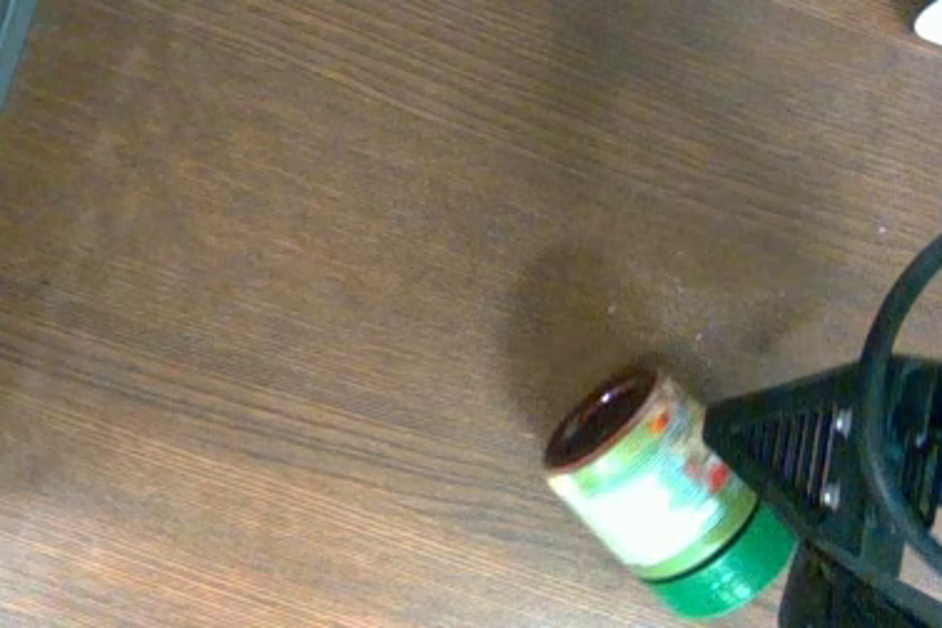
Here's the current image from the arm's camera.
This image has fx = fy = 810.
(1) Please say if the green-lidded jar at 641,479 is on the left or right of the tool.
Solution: Should be right.
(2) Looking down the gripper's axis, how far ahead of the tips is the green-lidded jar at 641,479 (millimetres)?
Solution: Looks like 175 mm.
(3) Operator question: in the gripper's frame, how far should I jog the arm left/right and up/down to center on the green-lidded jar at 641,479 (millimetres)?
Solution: The gripper should go 95 mm to the right and 121 mm down.
